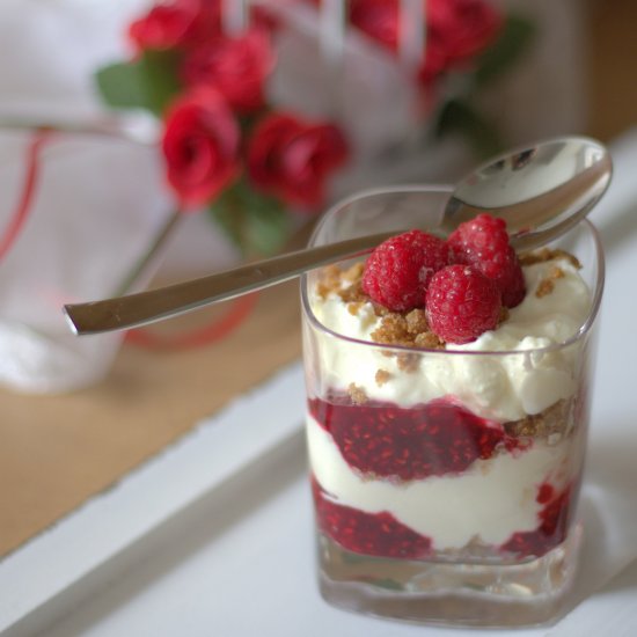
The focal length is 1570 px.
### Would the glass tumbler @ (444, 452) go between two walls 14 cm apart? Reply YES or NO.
YES

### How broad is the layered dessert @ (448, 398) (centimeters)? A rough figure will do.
6

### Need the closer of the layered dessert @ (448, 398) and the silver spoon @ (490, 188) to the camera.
layered dessert

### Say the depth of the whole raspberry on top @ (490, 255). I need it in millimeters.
354

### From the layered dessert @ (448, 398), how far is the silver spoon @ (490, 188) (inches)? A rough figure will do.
3

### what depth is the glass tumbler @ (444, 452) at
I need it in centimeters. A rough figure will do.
34

